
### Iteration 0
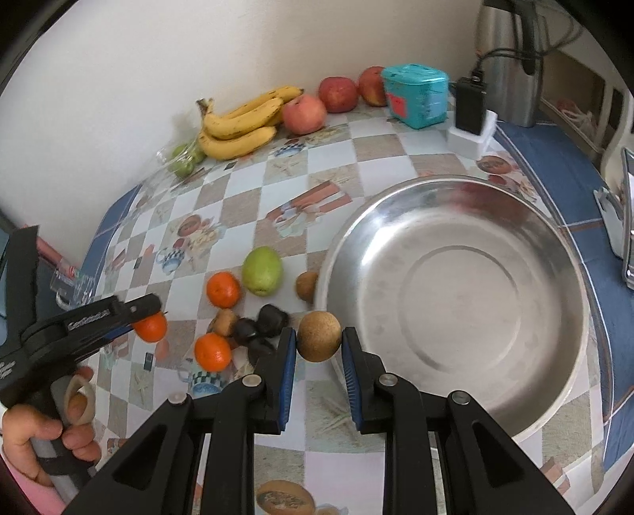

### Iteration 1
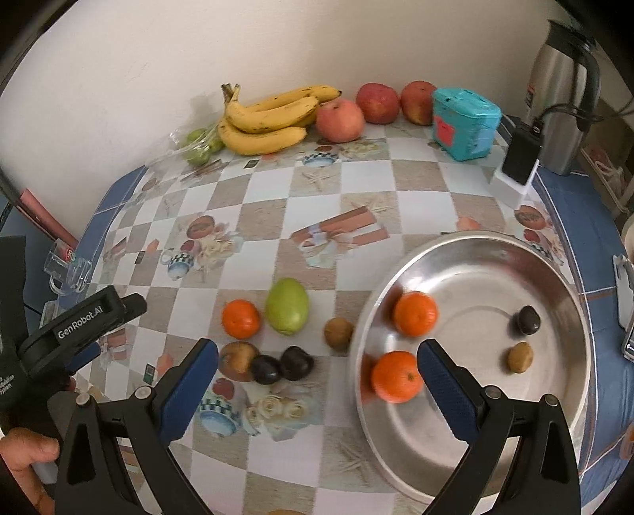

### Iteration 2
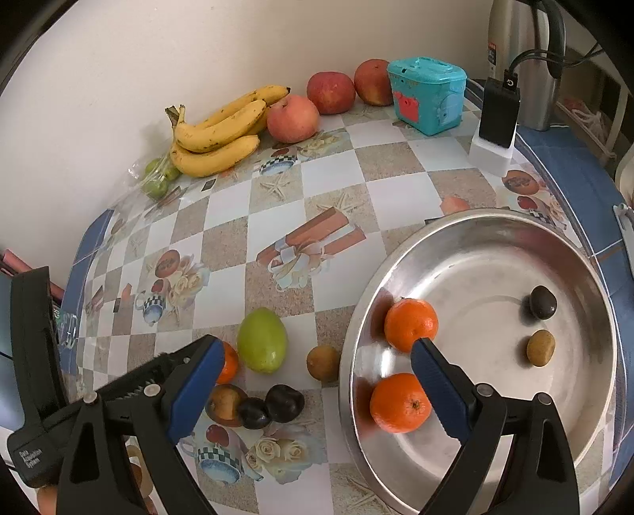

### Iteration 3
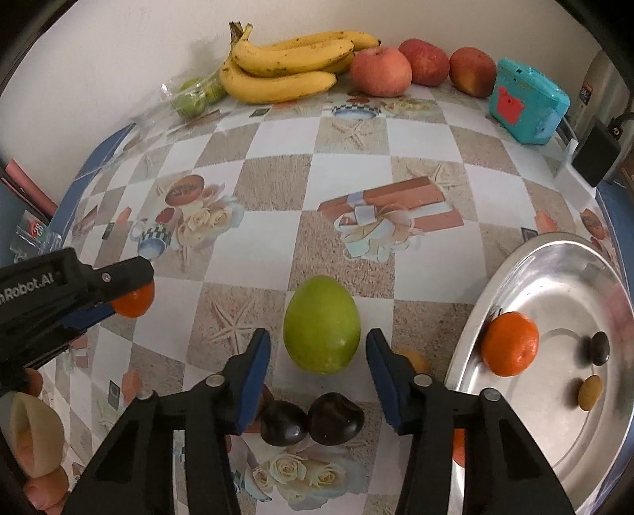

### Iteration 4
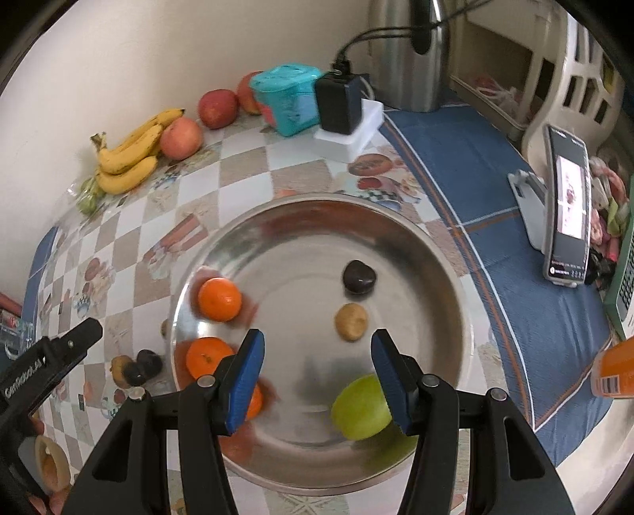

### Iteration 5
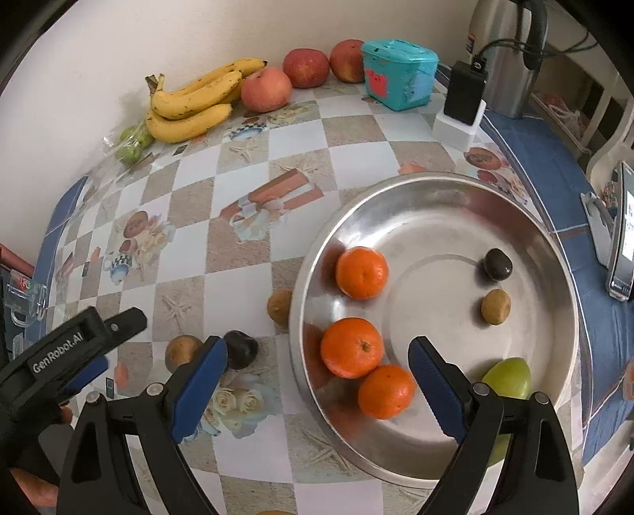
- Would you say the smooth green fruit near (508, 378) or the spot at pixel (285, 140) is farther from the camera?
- The spot at pixel (285, 140)
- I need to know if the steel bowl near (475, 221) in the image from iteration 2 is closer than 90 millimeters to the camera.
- No
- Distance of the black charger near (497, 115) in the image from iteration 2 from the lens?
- 147 millimeters
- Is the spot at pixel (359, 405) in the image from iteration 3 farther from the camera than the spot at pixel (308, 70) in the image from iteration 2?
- No
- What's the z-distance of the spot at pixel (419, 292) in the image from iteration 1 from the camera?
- 181 millimeters
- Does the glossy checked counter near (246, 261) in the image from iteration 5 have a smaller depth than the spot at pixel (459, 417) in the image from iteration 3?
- No
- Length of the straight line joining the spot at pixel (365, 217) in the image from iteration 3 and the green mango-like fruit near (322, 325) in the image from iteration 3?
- 89 millimeters
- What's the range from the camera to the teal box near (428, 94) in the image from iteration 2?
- 192 millimeters
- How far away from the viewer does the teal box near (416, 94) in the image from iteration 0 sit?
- 239 millimeters
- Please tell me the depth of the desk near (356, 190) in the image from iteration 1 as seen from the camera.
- 278 millimeters
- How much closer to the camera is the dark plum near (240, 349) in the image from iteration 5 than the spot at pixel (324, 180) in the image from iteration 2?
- 93 millimeters
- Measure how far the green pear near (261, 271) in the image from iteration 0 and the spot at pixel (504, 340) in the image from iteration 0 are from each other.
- 218 millimeters
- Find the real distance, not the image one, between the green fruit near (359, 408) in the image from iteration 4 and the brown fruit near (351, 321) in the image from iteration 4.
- 61 millimeters
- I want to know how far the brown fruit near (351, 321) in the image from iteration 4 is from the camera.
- 167 millimeters
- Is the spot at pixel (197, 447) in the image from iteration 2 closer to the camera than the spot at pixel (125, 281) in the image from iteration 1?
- Yes
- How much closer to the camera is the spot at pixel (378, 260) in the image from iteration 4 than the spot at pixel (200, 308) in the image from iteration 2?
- 33 millimeters
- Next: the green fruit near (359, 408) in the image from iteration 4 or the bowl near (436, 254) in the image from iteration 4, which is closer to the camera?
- The green fruit
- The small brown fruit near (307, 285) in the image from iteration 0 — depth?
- 204 millimeters
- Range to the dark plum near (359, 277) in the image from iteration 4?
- 183 millimeters
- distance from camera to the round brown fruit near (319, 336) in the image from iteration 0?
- 113 millimeters
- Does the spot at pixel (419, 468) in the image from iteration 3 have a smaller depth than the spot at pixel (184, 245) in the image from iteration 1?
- Yes
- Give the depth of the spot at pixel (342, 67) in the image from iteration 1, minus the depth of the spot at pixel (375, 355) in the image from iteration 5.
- 185 millimeters
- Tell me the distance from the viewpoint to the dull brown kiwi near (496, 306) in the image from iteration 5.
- 140 millimeters
